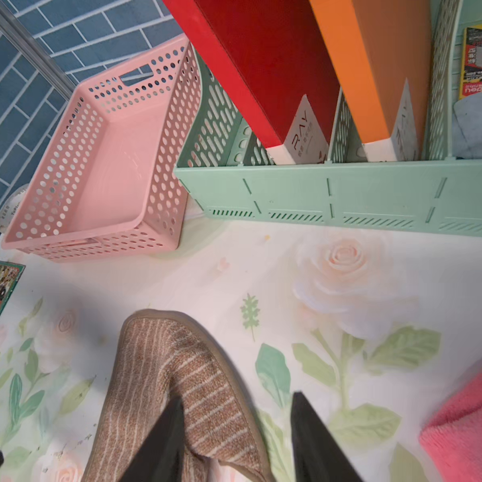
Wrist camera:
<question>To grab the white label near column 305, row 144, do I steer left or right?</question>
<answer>right</answer>
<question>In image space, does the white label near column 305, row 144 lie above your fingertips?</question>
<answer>yes</answer>
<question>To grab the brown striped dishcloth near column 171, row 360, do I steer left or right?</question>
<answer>left</answer>
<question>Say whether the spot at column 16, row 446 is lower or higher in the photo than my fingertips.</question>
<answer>lower</answer>
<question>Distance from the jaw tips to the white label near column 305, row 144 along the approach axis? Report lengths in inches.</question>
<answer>8.4in</answer>
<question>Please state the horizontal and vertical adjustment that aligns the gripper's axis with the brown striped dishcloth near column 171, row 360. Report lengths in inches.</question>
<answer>left by 2.6in, down by 6.0in</answer>
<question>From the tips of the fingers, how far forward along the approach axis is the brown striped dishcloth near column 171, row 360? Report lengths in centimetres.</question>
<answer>15.6cm</answer>
